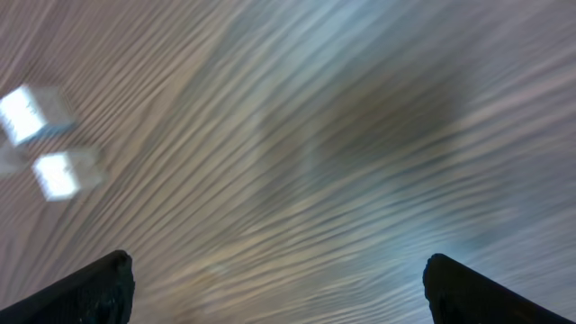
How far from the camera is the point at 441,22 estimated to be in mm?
150

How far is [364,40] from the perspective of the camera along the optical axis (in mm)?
162

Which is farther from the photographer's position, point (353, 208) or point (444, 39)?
point (353, 208)

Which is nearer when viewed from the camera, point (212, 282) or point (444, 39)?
point (444, 39)

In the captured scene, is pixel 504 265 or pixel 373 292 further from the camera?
pixel 373 292

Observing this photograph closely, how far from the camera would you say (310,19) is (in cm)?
16.7

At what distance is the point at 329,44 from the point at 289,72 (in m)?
0.029

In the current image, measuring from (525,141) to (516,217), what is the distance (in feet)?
0.150

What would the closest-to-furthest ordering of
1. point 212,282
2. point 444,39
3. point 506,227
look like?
point 444,39 → point 506,227 → point 212,282

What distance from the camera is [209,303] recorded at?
25.9 centimetres

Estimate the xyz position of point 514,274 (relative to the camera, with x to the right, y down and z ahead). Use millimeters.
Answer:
(142, 70, 180)

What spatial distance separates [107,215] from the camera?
0.851 feet

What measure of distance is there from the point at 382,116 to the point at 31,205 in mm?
335

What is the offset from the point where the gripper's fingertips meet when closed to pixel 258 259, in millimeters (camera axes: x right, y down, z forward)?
(-21, 43, 134)

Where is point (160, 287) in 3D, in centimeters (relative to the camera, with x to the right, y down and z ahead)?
(-11.6, 11.8, 27.0)

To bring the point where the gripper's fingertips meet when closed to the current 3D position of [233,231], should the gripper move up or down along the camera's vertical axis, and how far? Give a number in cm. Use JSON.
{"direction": "down", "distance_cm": 2.0}

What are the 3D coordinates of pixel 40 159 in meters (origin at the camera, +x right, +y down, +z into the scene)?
(-0.186, -0.001, 0.218)

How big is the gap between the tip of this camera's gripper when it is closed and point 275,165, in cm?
11.0

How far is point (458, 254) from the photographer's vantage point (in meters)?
0.185

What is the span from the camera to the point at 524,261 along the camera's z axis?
0.176m

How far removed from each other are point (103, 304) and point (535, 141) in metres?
0.206

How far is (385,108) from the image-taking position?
170mm

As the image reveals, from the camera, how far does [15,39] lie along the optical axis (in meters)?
0.227

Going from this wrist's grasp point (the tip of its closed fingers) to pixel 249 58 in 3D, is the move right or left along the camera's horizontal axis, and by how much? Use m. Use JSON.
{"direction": "left", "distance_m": 0.022}

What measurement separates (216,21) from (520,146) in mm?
190

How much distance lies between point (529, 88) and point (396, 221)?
10.2 centimetres

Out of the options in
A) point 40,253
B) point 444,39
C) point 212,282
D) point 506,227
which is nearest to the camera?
point 444,39
